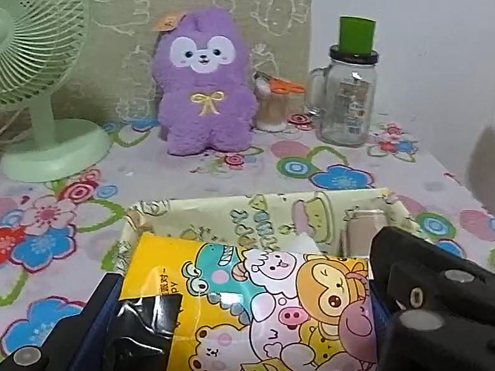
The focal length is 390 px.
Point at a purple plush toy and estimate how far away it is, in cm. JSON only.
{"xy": [200, 61], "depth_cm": 50.3}
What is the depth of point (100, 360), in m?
0.085
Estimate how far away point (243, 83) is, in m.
0.525
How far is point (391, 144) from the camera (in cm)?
56.9
